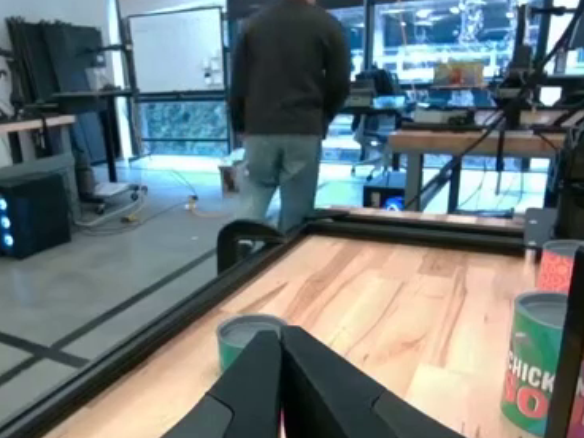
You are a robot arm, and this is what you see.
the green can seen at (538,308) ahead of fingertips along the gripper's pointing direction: 9.4 inches
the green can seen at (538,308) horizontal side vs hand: right
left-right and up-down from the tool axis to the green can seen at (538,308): right: 8.3 inches, down: 4.0 inches
